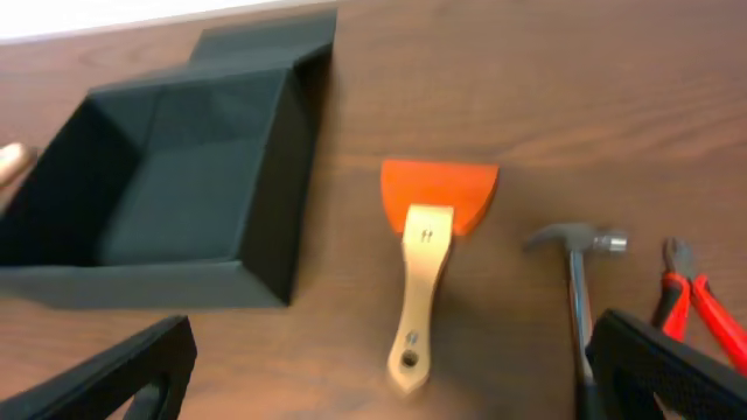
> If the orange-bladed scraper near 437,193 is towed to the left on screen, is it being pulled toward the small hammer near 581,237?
no
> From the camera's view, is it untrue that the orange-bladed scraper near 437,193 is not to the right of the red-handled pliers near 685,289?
no
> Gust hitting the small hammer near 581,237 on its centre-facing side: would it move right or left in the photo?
right
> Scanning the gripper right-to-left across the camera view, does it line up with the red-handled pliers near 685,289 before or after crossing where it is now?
before
